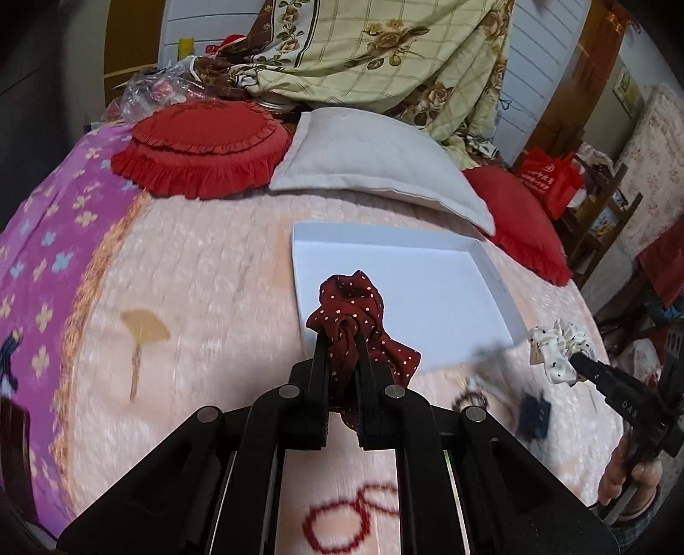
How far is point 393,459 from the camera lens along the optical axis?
0.214 m

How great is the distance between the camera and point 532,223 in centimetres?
50.5

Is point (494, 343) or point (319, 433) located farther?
point (494, 343)

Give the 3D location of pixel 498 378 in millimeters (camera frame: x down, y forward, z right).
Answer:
(138, 302, 224)

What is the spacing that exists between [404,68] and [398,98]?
11.4cm

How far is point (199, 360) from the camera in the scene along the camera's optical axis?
227 mm

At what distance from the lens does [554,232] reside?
520mm

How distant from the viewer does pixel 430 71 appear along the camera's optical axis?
60.0cm

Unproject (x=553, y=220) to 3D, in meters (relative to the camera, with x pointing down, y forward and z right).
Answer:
(-0.279, 0.906, 1.006)

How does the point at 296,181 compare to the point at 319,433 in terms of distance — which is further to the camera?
the point at 296,181

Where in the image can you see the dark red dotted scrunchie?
(357,316)

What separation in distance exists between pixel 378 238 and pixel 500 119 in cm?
113.6

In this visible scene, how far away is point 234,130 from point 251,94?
1.313 ft

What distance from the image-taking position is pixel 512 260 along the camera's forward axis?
499 mm

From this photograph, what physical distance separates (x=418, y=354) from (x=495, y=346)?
287mm

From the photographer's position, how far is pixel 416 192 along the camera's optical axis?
41.0 centimetres

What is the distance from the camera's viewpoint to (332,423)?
0.741 ft

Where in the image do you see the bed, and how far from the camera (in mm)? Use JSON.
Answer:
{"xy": [205, 299], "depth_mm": 270}

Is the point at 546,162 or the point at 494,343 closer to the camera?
the point at 494,343
